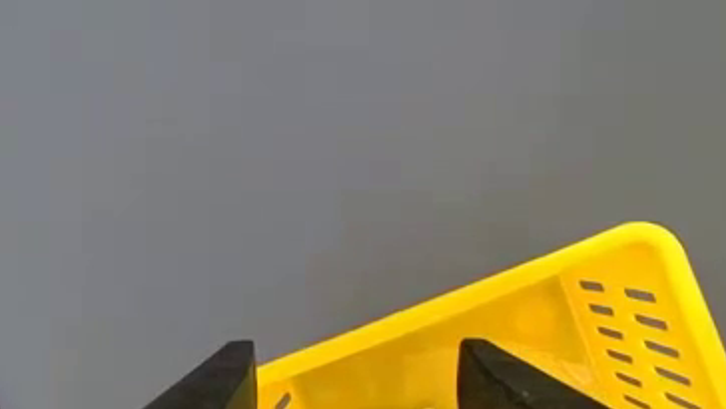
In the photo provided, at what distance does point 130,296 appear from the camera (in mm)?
204

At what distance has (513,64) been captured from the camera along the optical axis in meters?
0.196

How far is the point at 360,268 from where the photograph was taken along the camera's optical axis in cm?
20.0

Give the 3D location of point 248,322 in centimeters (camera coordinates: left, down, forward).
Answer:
(3.7, 3.8, 20.2)

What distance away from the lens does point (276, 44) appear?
0.649 feet

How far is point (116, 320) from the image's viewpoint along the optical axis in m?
0.204

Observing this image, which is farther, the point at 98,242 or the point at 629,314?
the point at 98,242

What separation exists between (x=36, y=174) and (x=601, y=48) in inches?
6.92

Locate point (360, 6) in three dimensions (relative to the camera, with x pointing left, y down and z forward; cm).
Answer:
(0.1, -5.7, 19.6)

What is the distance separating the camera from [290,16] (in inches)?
7.76

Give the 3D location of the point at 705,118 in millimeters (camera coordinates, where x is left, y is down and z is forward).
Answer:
(-96, -24, 194)

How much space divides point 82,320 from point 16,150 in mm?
59

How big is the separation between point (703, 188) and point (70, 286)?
7.70 inches

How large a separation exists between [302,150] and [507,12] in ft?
0.232

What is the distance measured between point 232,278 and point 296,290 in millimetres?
21

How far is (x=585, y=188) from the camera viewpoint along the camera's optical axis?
197 millimetres

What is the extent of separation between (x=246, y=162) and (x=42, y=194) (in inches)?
2.69

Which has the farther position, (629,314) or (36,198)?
(36,198)

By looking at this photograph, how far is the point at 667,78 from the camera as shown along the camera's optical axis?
19.4 cm

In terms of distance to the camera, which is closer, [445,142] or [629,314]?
[629,314]

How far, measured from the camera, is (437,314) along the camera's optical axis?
14.3 cm
